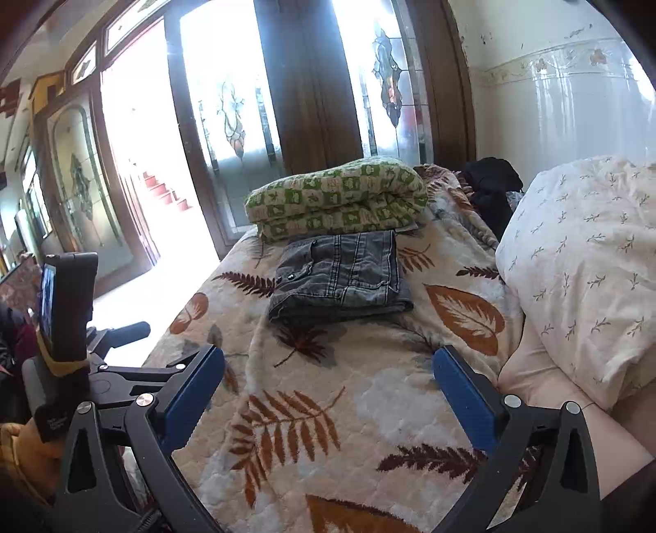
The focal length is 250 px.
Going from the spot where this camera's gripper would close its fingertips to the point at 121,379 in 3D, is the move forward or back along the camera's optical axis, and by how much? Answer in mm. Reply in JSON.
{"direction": "back", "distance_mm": 20}

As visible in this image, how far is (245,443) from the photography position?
0.794 ft

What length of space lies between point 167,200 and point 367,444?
448.2 centimetres

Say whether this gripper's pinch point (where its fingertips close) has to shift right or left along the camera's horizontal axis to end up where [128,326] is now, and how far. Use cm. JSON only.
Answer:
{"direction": "left", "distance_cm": 20.3}

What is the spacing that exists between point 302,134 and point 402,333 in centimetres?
114.2

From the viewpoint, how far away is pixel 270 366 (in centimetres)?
34.0

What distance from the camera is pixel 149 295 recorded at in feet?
4.783

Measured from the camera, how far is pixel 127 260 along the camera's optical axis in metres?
1.700

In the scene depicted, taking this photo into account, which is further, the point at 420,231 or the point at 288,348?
the point at 420,231

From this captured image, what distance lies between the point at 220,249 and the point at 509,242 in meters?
1.659

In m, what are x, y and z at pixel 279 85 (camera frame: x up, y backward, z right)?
(0.944, -0.999, -0.236)

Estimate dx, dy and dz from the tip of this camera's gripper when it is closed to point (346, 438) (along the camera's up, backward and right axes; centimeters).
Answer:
(-14.9, -11.0, 2.2)

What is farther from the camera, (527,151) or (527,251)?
(527,151)

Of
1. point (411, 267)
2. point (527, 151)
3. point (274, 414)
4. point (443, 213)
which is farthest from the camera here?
point (527, 151)

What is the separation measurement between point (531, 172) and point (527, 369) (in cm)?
101.8

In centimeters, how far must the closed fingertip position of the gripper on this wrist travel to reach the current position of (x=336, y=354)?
23.1

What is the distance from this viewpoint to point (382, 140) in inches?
43.35

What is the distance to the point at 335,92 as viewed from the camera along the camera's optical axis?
0.982 meters

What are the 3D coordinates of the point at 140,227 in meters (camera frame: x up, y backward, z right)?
(0.394, -1.707, -1.591)

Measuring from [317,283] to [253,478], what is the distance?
0.955 feet

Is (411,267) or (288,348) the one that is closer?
(288,348)

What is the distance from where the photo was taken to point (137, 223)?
5.467 ft

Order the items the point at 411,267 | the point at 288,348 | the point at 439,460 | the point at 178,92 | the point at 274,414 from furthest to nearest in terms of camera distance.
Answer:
the point at 178,92 → the point at 411,267 → the point at 288,348 → the point at 274,414 → the point at 439,460

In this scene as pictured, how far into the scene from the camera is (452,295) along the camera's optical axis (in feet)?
1.304

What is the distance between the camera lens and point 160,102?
237.9 centimetres

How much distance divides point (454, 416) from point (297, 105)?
1.325m

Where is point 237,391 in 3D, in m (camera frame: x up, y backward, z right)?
(-0.164, -0.308, -0.123)
